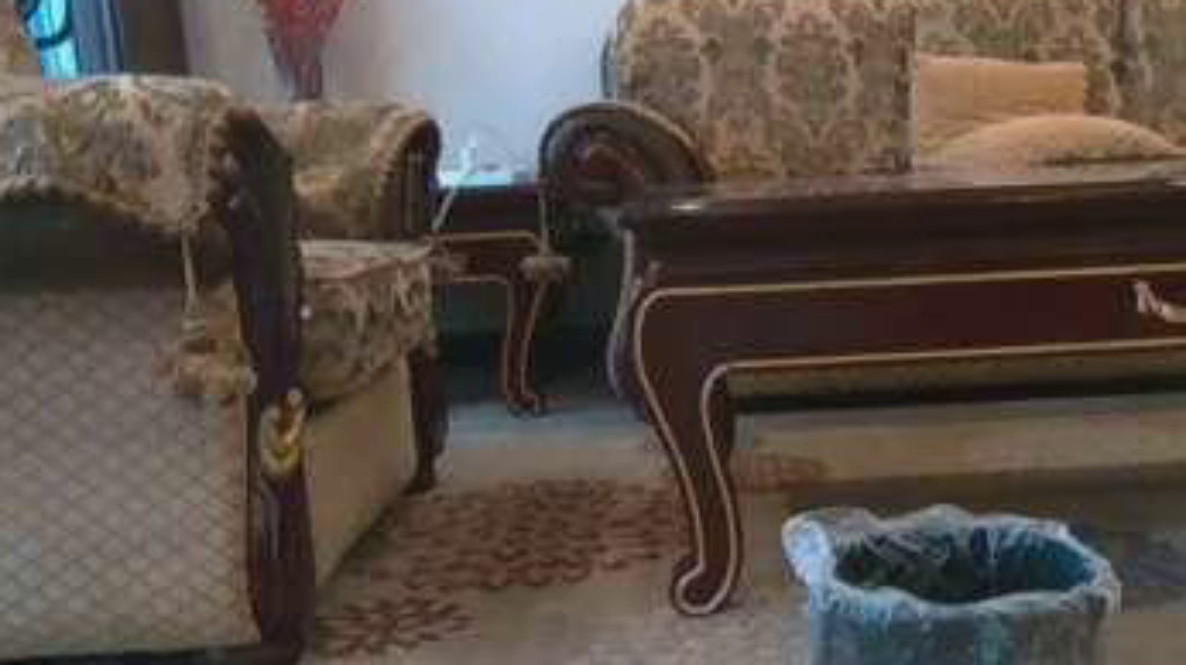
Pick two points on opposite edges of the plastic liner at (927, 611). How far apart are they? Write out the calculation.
Actual size ≈ 21.3 cm
Edges: (810, 611), (1112, 611)
Size in the image = 1112 - 810 = 302 px
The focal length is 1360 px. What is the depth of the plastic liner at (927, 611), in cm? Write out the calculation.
Depth = focal length * actual size / size in the image = 1360 * 21.3 / 302 = 95.9 cm
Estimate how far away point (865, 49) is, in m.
3.390
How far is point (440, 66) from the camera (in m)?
3.641
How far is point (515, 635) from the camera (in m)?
1.662
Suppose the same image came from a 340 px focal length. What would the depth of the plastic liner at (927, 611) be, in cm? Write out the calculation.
Depth = focal length * actual size / size in the image = 340 * 21.3 / 302 = 24.0 cm
